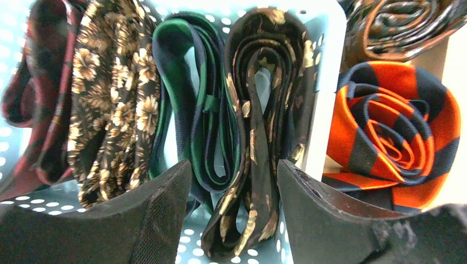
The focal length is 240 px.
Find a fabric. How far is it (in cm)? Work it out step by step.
Pixel: (393, 145)
Edges: (386, 187), (406, 63)
Span in pixels = √((406 − 386)² + (187 − 63)²) = 126 px
Physical span ≈ 9.9 cm
Distance = focal length × physical span ÷ span in pixels = 240 × 9.9 ÷ 126 = 18.9 cm
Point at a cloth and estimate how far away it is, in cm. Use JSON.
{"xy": [115, 89], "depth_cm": 20.5}
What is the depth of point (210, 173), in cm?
20.6
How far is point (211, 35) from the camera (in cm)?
19.3
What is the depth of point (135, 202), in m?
0.08
